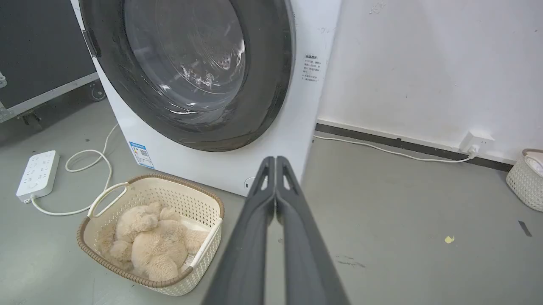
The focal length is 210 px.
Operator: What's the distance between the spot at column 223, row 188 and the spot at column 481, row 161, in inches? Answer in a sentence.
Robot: The segment joining the spot at column 223, row 188 and the spot at column 481, row 161 has a length of 44.4 inches.
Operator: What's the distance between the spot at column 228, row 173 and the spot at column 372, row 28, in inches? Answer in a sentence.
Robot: The segment joining the spot at column 228, row 173 and the spot at column 372, row 28 has a length of 28.6 inches.
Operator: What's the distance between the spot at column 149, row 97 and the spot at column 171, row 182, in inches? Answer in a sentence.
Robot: The segment joining the spot at column 149, row 97 and the spot at column 171, row 182 has a length of 9.2 inches.
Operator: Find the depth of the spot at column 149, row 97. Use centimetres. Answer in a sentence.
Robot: The camera is separated from the spot at column 149, row 97 by 52.4 centimetres.
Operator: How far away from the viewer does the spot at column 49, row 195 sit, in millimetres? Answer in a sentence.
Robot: In camera coordinates, the spot at column 49, row 195 has a depth of 685 millimetres.
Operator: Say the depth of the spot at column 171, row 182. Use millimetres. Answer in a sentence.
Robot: The spot at column 171, row 182 is at a depth of 581 millimetres.
